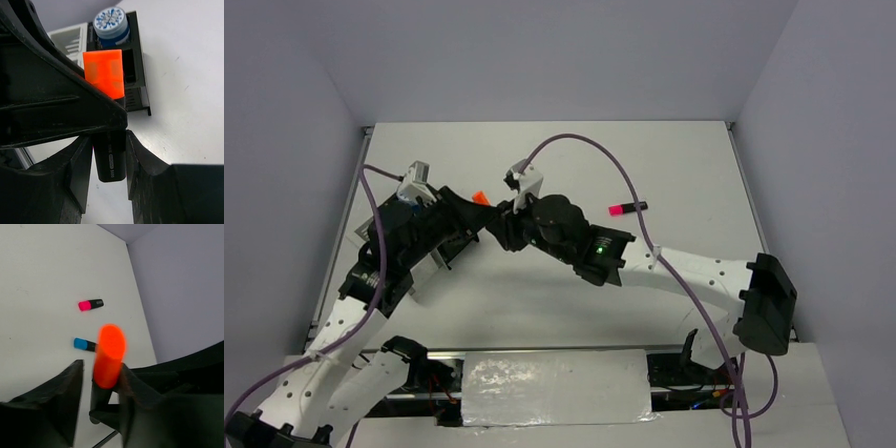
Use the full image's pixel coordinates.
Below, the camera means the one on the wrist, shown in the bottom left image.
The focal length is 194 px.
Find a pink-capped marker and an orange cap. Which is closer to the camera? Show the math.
Pink-capped marker: at (90, 304), depth ≈ 55.2 cm
Orange cap: at (109, 353), depth ≈ 10.2 cm
Depths: 10.2 < 55.2
Answer: orange cap
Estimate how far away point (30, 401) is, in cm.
7.0
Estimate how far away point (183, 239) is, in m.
0.762
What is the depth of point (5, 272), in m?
0.393
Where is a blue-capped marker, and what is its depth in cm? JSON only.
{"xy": [84, 344], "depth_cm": 49.7}
